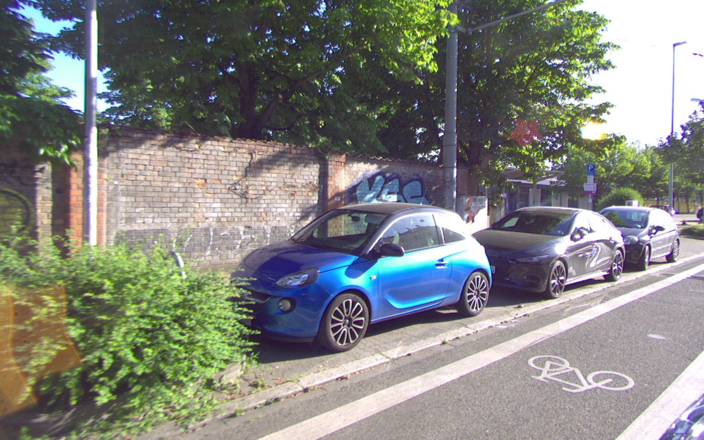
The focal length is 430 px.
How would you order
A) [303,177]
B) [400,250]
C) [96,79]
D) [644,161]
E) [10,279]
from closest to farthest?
1. [10,279]
2. [400,250]
3. [96,79]
4. [303,177]
5. [644,161]

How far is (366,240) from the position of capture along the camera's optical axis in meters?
4.83

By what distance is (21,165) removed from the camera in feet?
18.2

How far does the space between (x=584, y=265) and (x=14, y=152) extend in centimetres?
895

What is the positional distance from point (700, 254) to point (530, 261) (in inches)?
405

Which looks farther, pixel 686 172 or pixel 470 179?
pixel 686 172

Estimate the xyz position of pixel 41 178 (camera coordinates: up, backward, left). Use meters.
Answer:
(0.54, -5.71, 4.16)

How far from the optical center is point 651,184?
61.5 meters

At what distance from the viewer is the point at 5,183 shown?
5441mm

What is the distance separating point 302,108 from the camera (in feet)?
32.6

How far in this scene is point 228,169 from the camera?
24.5ft

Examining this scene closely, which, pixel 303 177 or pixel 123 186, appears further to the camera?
pixel 303 177

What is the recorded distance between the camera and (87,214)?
5751 mm

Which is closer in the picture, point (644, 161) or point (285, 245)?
point (285, 245)

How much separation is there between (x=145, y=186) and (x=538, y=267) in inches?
247

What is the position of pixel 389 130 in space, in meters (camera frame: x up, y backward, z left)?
(3.25, -16.41, -1.42)

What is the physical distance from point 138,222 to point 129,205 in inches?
11.0

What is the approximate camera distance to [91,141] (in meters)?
5.77

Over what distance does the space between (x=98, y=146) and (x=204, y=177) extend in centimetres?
164

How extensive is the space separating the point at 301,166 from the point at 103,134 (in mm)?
3543

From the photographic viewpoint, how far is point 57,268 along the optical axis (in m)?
3.73

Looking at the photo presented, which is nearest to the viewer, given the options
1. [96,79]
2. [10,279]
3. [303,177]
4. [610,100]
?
[10,279]

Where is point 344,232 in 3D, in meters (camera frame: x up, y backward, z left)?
(-0.14, -5.13, 0.09)
